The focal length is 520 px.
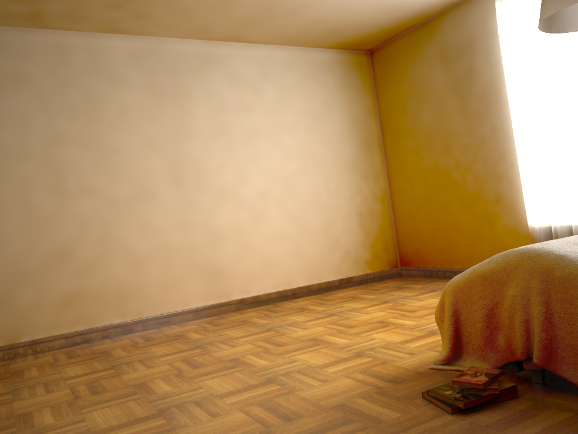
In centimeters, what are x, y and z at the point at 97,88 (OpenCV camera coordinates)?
(-158, -105, 419)

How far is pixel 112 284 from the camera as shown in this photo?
418 cm

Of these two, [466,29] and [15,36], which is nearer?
[15,36]

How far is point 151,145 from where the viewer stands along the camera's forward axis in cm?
438

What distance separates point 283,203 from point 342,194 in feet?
2.29

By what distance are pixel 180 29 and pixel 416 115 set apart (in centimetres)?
242

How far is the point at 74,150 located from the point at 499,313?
3327 millimetres

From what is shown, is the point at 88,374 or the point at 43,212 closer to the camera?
the point at 88,374

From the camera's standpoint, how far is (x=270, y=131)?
195 inches

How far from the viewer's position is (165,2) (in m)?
3.80

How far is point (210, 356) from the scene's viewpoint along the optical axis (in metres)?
3.13

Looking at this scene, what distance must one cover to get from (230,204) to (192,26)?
1.59 m

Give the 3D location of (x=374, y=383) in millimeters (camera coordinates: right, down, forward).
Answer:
(361, 703, 2272)

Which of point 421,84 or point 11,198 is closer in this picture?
point 11,198

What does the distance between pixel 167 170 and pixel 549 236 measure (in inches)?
122

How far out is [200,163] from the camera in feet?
15.0

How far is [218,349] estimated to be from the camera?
3.28 meters

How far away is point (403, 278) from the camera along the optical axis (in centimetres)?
539

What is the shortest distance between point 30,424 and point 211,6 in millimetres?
3063

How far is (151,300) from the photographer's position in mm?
4312

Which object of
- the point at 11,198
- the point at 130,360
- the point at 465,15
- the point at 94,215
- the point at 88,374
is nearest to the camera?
the point at 88,374

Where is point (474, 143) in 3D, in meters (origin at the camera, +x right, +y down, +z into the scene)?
(1.64, -0.65, 4.53)

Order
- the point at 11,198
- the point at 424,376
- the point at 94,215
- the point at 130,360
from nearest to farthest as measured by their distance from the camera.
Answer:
the point at 424,376, the point at 130,360, the point at 11,198, the point at 94,215
